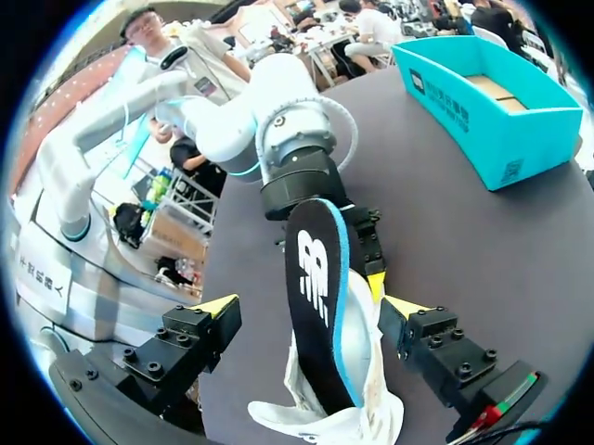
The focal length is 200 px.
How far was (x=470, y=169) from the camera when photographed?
22.6 cm

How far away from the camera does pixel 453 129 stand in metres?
0.241

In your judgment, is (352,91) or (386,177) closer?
(386,177)

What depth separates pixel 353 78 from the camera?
1838 millimetres

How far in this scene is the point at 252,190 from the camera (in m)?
0.502

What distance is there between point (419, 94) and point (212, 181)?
85.07 inches

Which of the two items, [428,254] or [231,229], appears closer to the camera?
[428,254]

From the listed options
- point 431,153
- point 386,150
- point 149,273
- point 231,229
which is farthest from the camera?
point 149,273

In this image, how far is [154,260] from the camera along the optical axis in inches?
66.96

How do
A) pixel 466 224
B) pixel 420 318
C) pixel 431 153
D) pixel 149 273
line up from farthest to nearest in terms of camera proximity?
pixel 149 273, pixel 431 153, pixel 466 224, pixel 420 318

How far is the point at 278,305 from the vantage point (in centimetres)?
30.6

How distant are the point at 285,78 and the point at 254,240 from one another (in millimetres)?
317

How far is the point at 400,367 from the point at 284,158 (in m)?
0.293

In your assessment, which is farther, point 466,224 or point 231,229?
point 231,229

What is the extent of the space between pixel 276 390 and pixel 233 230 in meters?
0.377

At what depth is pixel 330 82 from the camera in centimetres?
188.3

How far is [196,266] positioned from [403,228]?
85.09 inches

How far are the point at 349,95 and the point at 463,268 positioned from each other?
558 mm

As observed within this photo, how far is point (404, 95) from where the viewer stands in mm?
375

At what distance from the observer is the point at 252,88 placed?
0.232 metres

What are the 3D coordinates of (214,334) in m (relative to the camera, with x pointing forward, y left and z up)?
(0.076, 0.046, -0.051)

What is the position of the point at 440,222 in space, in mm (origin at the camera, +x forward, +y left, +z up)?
(228, -180, 7)

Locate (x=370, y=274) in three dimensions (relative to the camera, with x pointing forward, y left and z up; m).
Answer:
(0.197, -0.064, -0.050)
